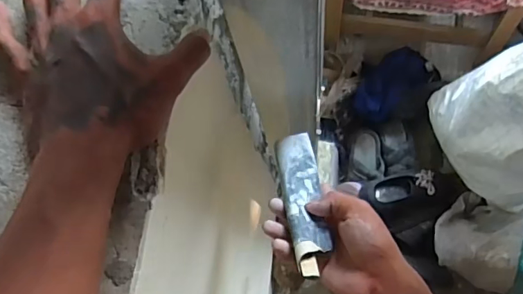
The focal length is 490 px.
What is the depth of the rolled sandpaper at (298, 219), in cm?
48.7
